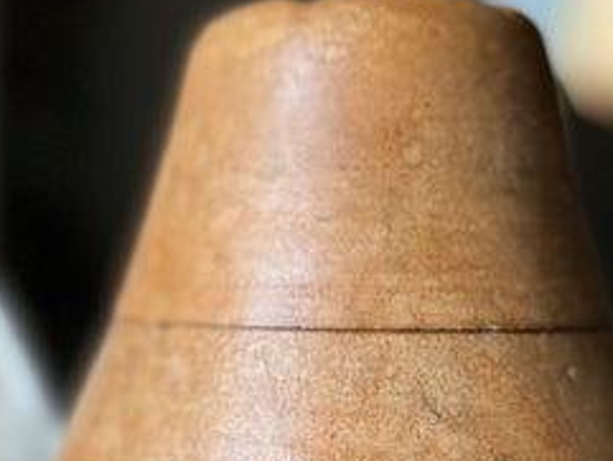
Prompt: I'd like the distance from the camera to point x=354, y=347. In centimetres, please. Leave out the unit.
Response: 31.1

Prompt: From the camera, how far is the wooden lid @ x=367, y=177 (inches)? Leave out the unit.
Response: 12.4

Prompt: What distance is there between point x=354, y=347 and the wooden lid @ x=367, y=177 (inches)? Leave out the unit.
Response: 1.0

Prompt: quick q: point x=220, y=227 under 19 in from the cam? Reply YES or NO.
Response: YES

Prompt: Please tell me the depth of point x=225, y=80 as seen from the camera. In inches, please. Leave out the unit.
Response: 12.9

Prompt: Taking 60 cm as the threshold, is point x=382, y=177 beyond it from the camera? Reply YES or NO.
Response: NO

